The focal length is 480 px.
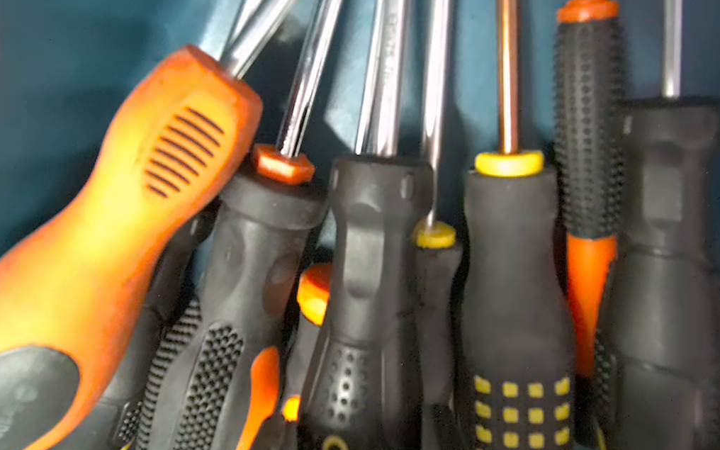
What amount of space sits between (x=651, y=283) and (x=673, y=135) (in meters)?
0.026

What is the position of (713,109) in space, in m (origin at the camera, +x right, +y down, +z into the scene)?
(0.062, -0.019, 0.083)

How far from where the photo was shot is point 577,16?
91 mm

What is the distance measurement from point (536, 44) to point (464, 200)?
3.7 cm

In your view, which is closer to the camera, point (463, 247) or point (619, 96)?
point (619, 96)

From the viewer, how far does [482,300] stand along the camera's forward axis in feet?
0.349

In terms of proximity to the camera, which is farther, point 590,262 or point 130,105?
point 590,262

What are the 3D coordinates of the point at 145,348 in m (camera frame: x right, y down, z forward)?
(-0.051, 0.027, 0.114)

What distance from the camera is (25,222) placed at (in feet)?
0.322

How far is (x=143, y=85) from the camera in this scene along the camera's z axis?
0.082 metres

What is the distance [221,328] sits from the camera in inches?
4.18

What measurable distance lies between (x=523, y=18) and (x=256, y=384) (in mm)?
97

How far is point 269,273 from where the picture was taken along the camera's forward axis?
0.105 meters

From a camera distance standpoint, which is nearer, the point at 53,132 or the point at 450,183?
the point at 53,132

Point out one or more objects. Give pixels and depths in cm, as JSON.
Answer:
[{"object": "black-handled screwdriver", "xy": [367, 319], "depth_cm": 9.2}]

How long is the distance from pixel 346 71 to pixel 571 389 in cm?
8.3

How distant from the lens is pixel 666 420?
0.095 meters

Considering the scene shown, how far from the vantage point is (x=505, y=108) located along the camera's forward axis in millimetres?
103
